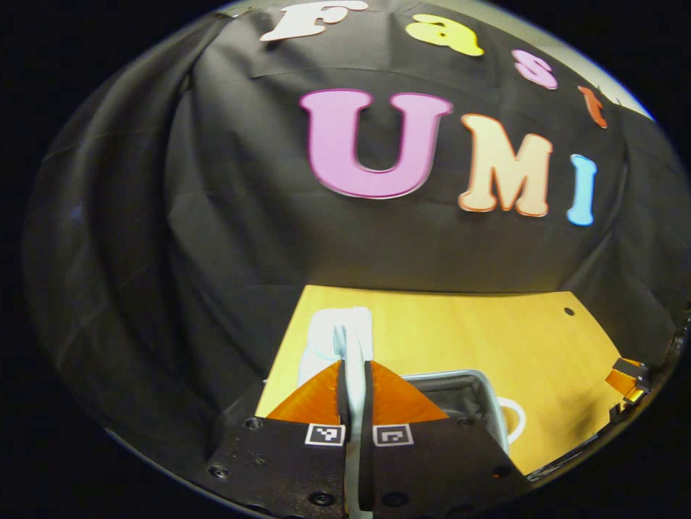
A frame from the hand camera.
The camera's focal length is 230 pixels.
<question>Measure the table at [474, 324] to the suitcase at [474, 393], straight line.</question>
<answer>~10.6 in</answer>
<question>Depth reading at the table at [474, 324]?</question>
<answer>~22.1 in</answer>
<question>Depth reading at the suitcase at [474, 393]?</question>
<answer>~13.3 in</answer>
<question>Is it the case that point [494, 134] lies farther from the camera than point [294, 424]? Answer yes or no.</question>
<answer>yes</answer>
